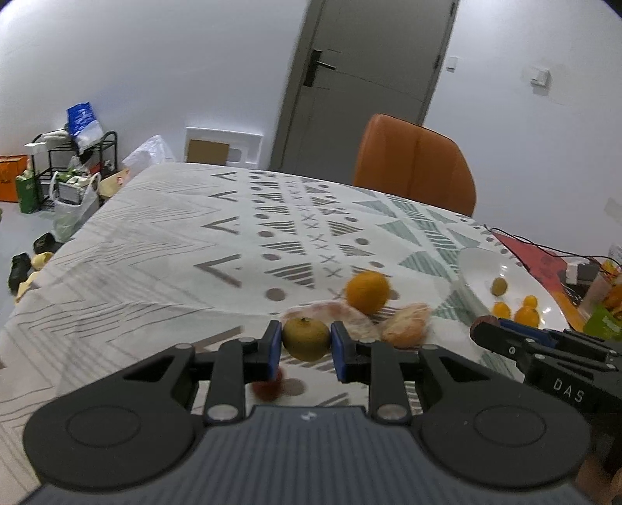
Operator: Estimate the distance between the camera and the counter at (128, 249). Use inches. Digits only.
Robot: 10.0
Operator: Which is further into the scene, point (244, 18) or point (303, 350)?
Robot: point (244, 18)
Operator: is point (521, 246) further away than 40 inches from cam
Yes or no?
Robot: no
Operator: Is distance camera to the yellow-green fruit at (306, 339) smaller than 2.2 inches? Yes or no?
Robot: no
